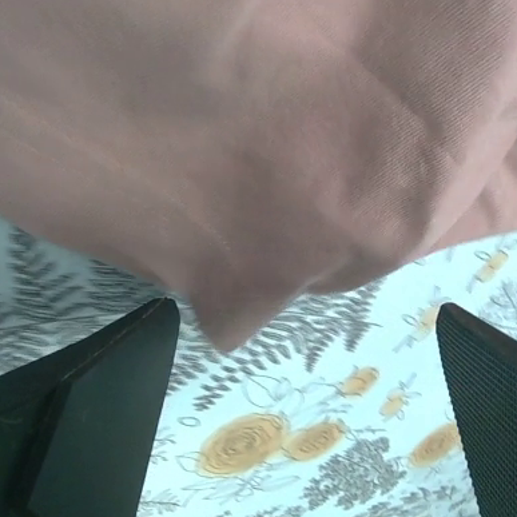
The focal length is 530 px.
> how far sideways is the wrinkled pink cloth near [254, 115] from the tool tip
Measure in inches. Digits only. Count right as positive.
-0.5
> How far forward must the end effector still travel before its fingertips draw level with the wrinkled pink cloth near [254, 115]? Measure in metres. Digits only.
0.027
